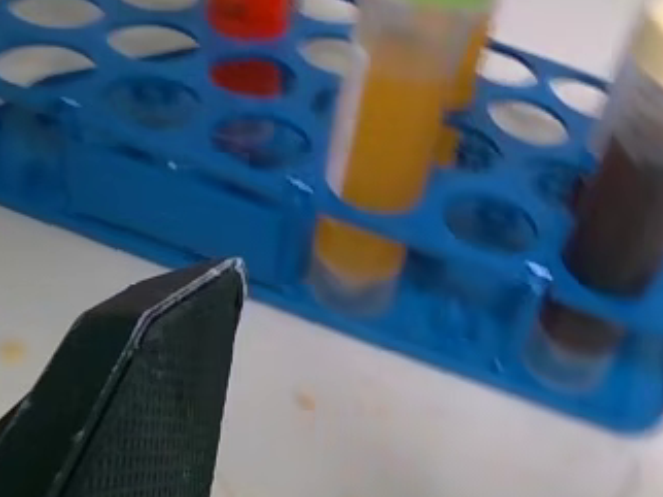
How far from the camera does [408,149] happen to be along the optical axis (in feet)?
0.69

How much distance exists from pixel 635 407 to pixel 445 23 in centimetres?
13.0

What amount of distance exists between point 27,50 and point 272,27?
77mm

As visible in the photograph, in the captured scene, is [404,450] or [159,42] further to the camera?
[159,42]

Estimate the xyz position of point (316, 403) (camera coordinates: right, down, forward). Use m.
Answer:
(-0.004, 0.043, 0.231)

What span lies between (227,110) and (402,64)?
73 mm

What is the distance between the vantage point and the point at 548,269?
0.21 meters

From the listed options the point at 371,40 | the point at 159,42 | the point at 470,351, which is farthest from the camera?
the point at 159,42

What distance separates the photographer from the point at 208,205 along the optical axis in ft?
0.78

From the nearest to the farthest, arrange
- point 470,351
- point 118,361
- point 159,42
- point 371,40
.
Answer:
point 118,361, point 371,40, point 470,351, point 159,42

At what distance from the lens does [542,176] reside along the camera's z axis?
0.830 ft

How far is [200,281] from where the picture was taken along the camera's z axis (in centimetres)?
9.0

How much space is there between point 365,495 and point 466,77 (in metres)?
0.14

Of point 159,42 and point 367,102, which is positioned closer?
point 367,102

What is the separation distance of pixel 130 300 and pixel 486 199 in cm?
17.1

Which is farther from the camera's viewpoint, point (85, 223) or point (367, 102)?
point (85, 223)

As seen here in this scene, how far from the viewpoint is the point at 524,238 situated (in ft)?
0.75

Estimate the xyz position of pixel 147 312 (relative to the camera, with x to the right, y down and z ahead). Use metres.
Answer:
(-0.017, 0.006, 0.078)

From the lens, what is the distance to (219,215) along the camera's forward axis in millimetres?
238

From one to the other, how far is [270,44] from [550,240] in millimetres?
120

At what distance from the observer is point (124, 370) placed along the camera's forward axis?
7.1 cm

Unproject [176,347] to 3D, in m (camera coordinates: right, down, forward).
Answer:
(-0.015, 0.010, 0.081)

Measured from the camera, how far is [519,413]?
0.774 feet
